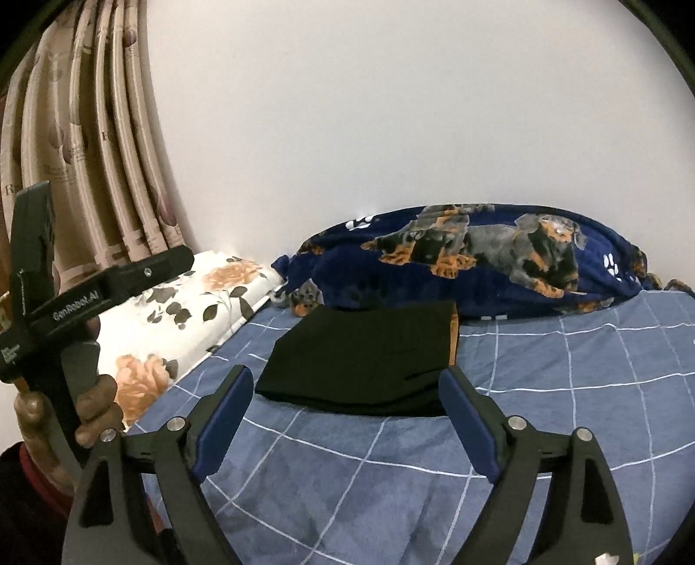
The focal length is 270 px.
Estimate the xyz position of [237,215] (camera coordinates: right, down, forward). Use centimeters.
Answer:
(-37.1, -26.4, 81.5)

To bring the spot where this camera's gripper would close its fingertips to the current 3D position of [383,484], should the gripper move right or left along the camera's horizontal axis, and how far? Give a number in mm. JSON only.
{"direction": "right", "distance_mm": 38}

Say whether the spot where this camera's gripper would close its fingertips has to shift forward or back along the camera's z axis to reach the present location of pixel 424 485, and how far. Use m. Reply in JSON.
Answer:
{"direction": "forward", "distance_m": 0.093}

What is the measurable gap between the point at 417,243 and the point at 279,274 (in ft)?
1.412

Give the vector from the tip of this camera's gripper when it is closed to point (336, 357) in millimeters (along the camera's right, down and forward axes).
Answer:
(-19, 63, 281)

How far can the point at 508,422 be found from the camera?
0.071m

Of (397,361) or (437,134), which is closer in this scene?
(397,361)

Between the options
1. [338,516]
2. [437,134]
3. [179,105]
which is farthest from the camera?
[179,105]

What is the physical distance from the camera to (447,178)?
49.6 centimetres

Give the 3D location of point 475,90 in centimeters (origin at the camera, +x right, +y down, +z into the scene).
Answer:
(25.3, -40.3, 36.5)

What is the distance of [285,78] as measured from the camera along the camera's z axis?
0.502m

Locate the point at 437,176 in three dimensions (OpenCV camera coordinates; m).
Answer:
(0.189, -0.249, 0.504)

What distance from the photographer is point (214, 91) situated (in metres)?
0.583

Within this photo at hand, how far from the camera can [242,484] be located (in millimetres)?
263

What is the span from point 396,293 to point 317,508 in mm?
363

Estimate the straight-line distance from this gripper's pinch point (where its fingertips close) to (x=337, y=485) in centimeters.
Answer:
21.9

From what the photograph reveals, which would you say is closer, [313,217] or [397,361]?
[397,361]

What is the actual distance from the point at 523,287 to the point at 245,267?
27.59 inches

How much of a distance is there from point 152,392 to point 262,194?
0.611 metres

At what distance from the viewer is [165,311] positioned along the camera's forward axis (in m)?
0.567

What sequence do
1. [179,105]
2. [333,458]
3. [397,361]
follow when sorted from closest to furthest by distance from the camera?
[333,458] < [397,361] < [179,105]

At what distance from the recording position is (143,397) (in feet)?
1.371

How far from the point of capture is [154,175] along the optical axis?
696 mm

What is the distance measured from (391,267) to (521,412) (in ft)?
1.073

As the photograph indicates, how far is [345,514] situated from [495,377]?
0.859ft

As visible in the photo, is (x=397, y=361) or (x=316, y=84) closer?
(x=397, y=361)

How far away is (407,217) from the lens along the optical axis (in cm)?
54.6
